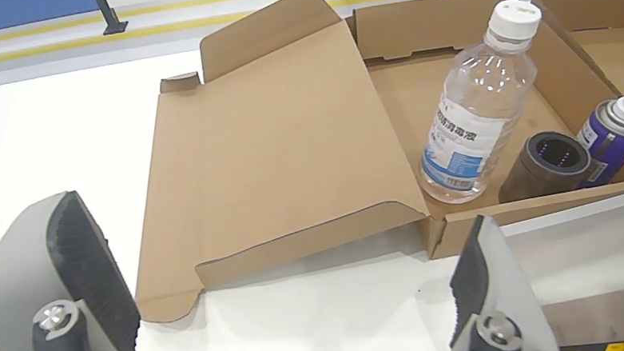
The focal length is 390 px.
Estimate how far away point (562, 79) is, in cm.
41.3
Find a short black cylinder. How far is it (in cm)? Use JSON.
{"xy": [549, 168], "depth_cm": 30.2}
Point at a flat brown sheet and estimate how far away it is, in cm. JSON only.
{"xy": [601, 316], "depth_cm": 29.5}
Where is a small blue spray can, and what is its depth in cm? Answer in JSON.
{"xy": [618, 132], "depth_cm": 28.9}
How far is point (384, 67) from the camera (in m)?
0.51
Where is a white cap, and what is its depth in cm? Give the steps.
Location: (515, 21)
Endpoints: (506, 48), (521, 0)
Size in the image = √((521 - 506)² + (48 - 0)²) = 50 px
Actual size ≈ 3.2 cm
Depth = focal length × actual size / size in the image = 390 × 3.2 / 50 = 25.0 cm
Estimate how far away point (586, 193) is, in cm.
29.3
